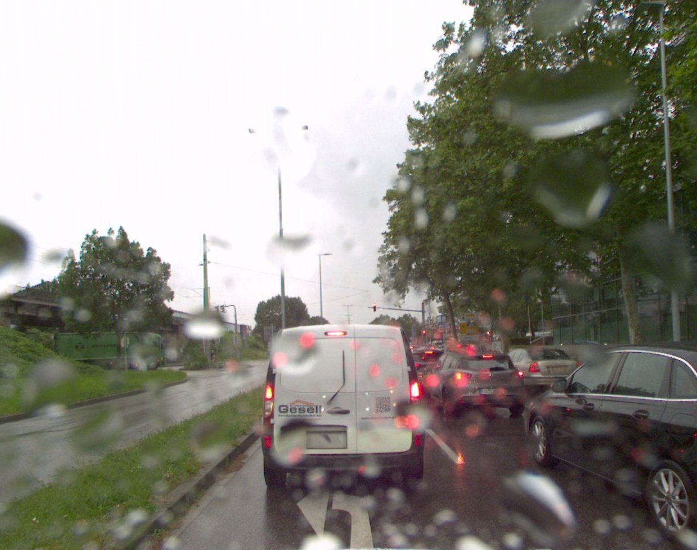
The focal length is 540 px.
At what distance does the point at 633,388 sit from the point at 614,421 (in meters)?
0.45

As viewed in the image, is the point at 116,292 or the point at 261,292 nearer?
the point at 261,292

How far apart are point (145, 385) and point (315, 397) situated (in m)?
22.4

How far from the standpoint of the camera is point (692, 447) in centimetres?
385

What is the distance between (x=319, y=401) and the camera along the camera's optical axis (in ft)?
18.0

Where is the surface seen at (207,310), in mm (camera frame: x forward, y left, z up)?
(52742, 13694, -3458)

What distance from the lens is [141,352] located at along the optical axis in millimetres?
52926

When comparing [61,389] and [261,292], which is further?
[61,389]

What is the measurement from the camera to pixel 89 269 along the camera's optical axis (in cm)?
3392

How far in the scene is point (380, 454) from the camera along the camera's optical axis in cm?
536

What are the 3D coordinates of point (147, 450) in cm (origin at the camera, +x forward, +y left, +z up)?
(679, 261, -224)

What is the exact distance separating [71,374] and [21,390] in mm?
8727

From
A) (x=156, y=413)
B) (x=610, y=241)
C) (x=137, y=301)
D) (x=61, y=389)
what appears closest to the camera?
(x=156, y=413)

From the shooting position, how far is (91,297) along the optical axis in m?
30.7

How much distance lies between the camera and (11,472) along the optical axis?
23.3ft

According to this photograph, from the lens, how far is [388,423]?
5.43 metres

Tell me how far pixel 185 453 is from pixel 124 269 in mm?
27191

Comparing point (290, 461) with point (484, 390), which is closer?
point (290, 461)

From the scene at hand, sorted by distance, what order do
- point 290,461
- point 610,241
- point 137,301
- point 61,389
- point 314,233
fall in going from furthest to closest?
point 137,301 → point 61,389 → point 610,241 → point 314,233 → point 290,461

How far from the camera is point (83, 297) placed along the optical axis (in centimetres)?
3086

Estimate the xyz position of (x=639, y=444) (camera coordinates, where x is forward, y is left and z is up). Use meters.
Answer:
(4.32, -2.37, -1.37)

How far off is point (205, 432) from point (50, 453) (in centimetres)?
285

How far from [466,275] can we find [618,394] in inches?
1133
